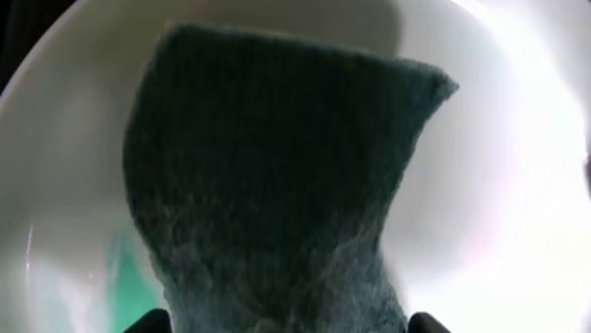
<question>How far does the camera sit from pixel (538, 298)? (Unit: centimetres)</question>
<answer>14.5</answer>
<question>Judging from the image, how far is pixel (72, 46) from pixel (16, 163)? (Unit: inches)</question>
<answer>1.2</answer>
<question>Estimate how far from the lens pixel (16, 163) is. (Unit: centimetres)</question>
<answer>11.3</answer>
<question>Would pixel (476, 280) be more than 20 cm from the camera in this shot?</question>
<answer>No</answer>
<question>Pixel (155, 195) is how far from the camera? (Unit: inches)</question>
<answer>4.3</answer>
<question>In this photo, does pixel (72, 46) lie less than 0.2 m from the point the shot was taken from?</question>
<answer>Yes</answer>
